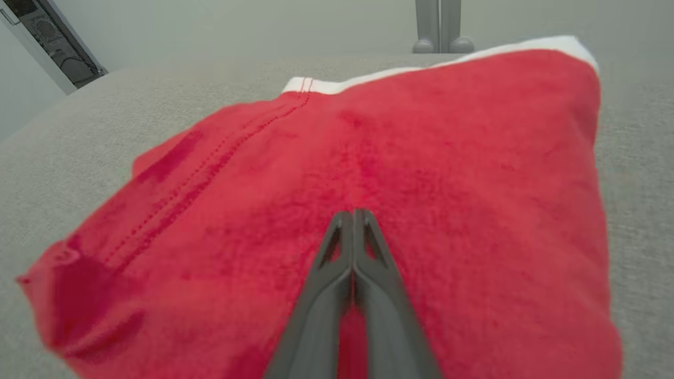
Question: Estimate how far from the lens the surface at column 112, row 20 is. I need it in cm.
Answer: 83.9 centimeters, roughly.

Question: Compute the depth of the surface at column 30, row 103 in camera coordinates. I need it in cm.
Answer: 73.4 centimeters from the camera.

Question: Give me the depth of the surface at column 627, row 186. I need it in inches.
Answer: 5.6 inches, roughly.

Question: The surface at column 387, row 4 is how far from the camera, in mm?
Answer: The depth is 566 millimeters.

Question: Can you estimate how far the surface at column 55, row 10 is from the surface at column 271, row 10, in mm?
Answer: It comes to 687 millimeters.

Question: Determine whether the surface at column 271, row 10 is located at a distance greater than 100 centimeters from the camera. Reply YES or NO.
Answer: NO

